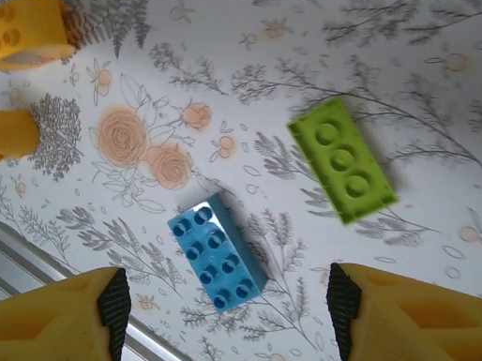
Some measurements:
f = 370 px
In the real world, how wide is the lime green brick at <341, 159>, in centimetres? 3.1 cm
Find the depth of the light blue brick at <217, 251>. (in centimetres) 21.6 cm
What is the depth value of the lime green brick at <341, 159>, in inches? 7.8 in
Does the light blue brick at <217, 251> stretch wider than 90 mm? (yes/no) no
